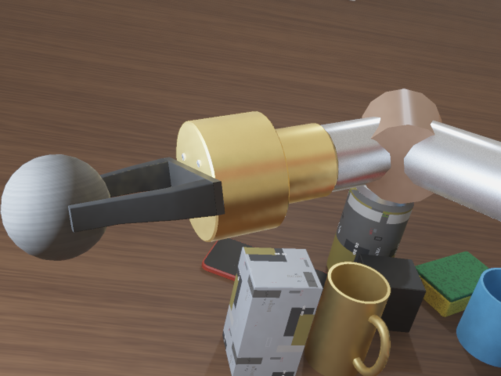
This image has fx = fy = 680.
**Could you check which is nearer to the camera, the sponge at 450,281 or the mug at 349,322?**
mug

**How far does the spot at pixel 329,272 lie from the point of view of this shot in mm? Number only.**
732

**Given the box at 270,311 and the ball at 48,204, return the one farther from the camera.**
box

